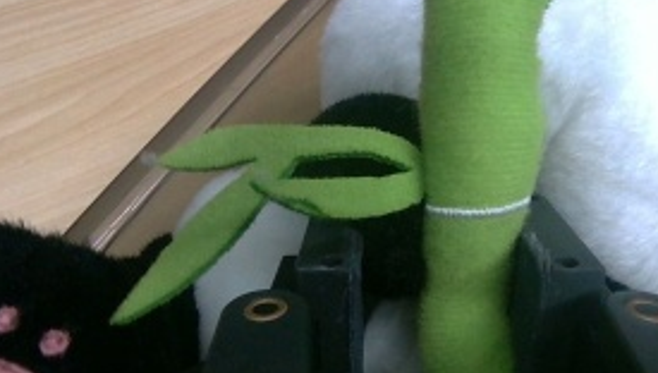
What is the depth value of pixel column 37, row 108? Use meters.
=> I'd estimate 0.291 meters.
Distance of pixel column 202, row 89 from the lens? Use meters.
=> About 0.300 meters from the camera.
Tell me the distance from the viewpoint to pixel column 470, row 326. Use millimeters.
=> Around 80 millimeters.
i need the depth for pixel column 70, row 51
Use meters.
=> Pixel column 70, row 51 sits about 0.310 meters away.
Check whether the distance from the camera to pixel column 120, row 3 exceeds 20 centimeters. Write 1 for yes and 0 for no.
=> 1
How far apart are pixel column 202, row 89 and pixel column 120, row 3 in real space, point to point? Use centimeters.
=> Just about 8.3 centimeters.
